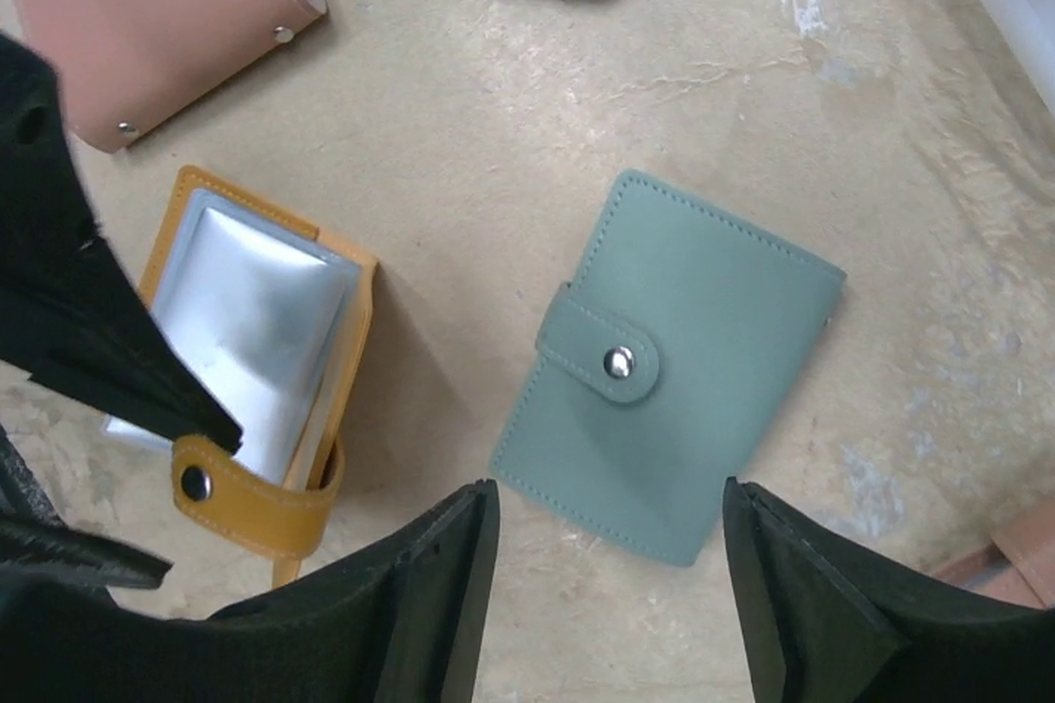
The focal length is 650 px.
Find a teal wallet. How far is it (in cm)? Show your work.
Position in the image: (684, 321)
Opposite edges: (576, 522), (738, 220)
Size in pixels = √((738 − 576)² + (522 − 220)²) = 343 px
Actual size ≈ 10.3 cm
Depth = focal length × actual size ÷ size in pixels = 650 × 10.3 ÷ 343 = 19.5 cm
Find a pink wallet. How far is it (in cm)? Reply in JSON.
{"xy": [138, 46], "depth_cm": 22.4}
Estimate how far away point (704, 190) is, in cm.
21.2
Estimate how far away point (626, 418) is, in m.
0.194
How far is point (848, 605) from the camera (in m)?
0.072
